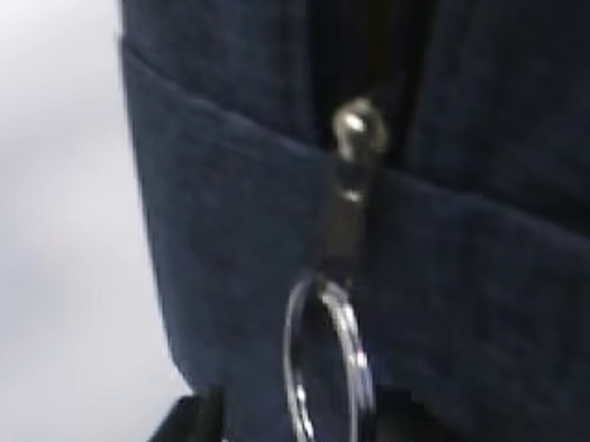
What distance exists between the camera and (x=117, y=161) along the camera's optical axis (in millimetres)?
280

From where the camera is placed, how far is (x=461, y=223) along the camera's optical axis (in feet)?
0.342

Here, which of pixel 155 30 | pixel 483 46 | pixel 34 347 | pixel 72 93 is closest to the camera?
pixel 483 46

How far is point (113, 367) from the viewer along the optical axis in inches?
8.30

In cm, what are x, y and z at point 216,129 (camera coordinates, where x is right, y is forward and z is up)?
(-1.1, 12.4, 1.2)

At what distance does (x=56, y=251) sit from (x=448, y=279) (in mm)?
160

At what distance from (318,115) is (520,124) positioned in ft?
0.088

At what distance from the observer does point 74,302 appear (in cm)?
22.9

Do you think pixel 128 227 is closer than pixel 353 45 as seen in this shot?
No

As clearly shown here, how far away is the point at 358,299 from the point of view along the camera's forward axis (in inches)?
4.89

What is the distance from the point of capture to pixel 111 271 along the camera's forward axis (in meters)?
0.238

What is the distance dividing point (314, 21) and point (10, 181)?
193 mm

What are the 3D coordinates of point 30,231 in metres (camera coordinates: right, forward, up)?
(-0.074, 0.253, -0.003)

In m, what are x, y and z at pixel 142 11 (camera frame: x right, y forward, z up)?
(-0.021, 0.125, 0.028)

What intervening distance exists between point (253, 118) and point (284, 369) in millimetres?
41

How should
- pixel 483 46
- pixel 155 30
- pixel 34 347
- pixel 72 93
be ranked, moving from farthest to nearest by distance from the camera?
1. pixel 72 93
2. pixel 34 347
3. pixel 155 30
4. pixel 483 46

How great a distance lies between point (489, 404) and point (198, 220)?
5.2cm

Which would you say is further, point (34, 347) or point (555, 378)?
point (34, 347)

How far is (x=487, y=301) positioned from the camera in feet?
0.354

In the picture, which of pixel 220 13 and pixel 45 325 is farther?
pixel 45 325

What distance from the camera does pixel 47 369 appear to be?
21.2 cm

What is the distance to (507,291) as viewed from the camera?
4.14 inches

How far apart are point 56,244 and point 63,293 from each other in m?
0.021
